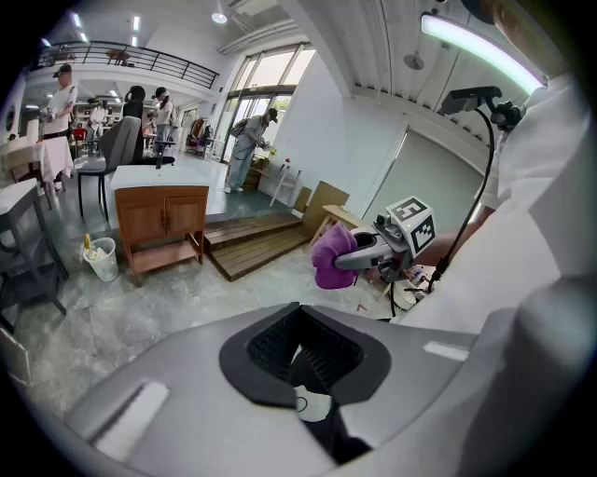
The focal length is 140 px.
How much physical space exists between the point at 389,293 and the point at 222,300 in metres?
2.526

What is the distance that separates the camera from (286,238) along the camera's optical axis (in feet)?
7.089

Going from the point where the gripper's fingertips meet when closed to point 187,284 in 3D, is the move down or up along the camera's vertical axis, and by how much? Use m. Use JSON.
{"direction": "down", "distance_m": 0.356}

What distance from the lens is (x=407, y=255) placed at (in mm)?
208

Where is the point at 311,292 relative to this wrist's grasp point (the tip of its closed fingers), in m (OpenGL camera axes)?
(0.123, -0.584, -1.436)

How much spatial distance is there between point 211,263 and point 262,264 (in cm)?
54.8

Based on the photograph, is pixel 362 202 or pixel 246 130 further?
pixel 362 202

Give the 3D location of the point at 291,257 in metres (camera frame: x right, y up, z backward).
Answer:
(-0.115, -0.297, -1.965)

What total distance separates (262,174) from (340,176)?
71.66 inches

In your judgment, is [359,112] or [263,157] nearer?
[359,112]

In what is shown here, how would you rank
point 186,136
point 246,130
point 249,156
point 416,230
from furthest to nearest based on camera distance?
point 186,136 → point 249,156 → point 246,130 → point 416,230

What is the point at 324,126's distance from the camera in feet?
7.746

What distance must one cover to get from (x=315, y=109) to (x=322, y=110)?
0.519 ft

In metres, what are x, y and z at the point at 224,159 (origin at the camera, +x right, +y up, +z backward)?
(-2.829, 2.898, -4.541)

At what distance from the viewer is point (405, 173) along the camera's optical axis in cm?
195.3

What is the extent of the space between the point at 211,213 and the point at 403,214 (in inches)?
68.89

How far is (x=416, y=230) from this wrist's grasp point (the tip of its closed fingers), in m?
0.199

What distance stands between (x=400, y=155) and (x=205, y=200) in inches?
112.91

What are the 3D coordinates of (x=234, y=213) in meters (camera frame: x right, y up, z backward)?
(-0.852, 0.300, -1.737)

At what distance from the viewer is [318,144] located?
250.3 centimetres

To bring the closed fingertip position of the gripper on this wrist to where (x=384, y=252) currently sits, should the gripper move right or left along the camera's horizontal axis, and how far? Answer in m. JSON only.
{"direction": "right", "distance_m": 0.137}

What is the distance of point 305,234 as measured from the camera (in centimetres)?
256.4

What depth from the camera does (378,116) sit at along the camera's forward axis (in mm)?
1862

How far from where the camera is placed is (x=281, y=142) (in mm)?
2864

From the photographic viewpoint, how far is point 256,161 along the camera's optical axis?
2864mm

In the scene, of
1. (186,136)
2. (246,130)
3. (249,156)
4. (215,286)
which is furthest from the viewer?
(186,136)
